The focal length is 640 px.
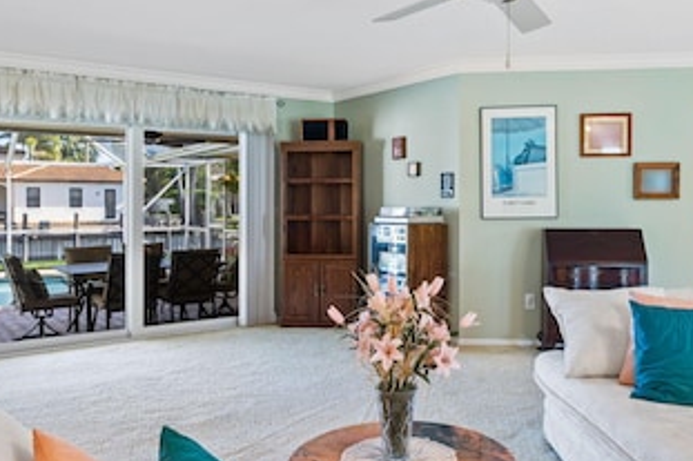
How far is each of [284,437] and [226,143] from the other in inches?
155

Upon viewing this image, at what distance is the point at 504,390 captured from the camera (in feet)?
13.3

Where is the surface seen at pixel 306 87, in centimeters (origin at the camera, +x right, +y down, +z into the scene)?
(-38, -145, 650)

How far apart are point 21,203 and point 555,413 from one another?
4859 mm

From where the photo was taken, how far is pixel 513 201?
17.3 feet

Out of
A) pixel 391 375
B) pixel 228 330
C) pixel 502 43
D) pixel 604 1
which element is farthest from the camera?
pixel 228 330

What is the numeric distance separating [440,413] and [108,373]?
8.18ft

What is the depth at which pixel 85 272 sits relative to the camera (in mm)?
5956

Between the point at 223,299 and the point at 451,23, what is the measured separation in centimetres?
394

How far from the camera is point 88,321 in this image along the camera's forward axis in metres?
6.14

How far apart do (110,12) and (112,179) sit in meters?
2.41

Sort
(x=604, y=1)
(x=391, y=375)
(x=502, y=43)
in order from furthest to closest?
(x=502, y=43), (x=604, y=1), (x=391, y=375)

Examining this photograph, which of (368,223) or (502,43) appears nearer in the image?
(502,43)

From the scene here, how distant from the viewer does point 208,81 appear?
19.9ft

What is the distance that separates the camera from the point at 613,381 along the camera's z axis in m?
2.74

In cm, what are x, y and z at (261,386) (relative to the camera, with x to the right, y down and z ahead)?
(-55, 104, 433)

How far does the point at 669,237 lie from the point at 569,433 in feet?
9.85

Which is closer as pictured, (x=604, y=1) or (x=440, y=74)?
(x=604, y=1)

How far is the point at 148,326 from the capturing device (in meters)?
6.05

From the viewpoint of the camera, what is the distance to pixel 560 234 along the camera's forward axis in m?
5.06

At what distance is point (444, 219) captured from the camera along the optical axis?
551 centimetres

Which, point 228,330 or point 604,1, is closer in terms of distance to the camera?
point 604,1

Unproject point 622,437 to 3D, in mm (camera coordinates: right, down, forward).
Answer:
(998, 744, 2230)
